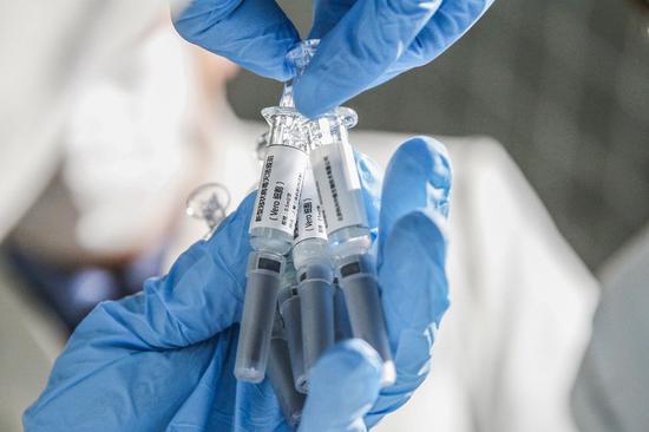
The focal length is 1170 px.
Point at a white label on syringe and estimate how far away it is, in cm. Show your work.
Location: (280, 189)
Opposite edges: (271, 227), (288, 146)
Span in the image = sqrt((288 - 271)^2 + (227 - 146)^2) = 83 px
Actual span ≈ 2.2 cm
Depth = focal length * actual span / span in the image = 1170 * 2.2 / 83 = 31.0 cm
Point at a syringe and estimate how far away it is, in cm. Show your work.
Location: (273, 226)
Opposite edges: (249, 379), (301, 44)
Span in the image = sqrt((301 - 249)^2 + (379 - 44)^2) = 339 px
Actual span ≈ 9.1 cm
Depth = focal length * actual span / span in the image = 1170 * 9.1 / 339 = 31.4 cm
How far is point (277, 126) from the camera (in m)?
0.338
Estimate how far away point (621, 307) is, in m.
0.388
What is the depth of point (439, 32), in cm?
34.0
